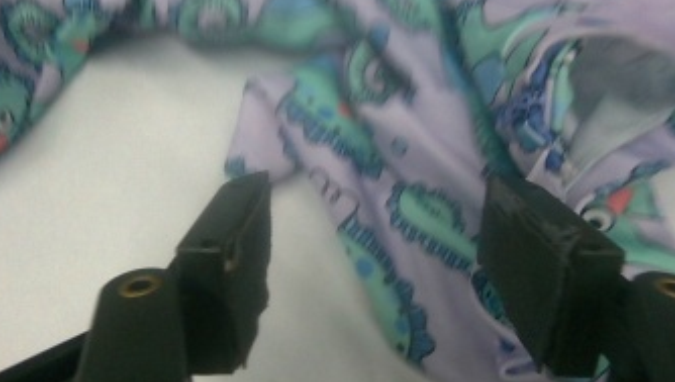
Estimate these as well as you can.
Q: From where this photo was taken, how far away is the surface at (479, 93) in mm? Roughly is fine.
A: 170
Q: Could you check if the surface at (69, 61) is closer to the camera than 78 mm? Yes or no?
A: No.
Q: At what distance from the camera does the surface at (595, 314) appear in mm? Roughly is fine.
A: 72
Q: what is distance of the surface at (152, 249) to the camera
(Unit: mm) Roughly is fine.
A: 157
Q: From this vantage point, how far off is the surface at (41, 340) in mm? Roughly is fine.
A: 139
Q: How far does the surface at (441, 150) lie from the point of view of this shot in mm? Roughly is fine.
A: 165
